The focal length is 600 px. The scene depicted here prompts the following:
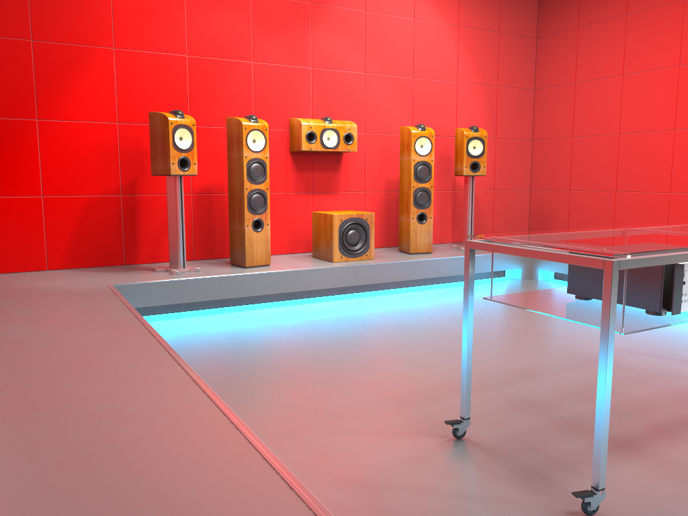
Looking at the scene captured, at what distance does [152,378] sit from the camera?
1876mm

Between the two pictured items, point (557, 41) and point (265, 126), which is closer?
point (265, 126)

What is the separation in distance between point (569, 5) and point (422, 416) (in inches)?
190

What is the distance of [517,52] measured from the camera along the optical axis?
5.83 metres

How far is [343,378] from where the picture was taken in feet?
8.61

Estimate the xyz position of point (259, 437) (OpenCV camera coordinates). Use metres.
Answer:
(-0.29, 0.61, 2.03)

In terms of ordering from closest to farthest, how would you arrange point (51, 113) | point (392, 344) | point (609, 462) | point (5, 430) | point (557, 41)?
point (5, 430) < point (609, 462) < point (392, 344) < point (51, 113) < point (557, 41)

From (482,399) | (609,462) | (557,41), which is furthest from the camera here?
(557,41)

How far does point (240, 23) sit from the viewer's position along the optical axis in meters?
4.48

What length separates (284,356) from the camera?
2.95 meters

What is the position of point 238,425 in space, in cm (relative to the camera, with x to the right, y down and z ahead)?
(-27, 43, 152)

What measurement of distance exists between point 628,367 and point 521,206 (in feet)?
11.5

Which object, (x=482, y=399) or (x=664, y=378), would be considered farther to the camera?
(x=664, y=378)

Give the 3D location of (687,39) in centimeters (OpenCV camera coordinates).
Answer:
(268, -170, 464)

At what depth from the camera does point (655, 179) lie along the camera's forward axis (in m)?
4.94

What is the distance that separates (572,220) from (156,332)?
4.47m

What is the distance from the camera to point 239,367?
2769 millimetres

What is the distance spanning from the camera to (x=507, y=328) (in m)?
3.48

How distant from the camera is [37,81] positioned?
3.87 metres

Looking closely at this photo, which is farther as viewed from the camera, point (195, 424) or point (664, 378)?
point (664, 378)

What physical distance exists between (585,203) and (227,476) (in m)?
5.07

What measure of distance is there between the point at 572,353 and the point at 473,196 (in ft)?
7.67

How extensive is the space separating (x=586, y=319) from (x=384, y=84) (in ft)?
12.7
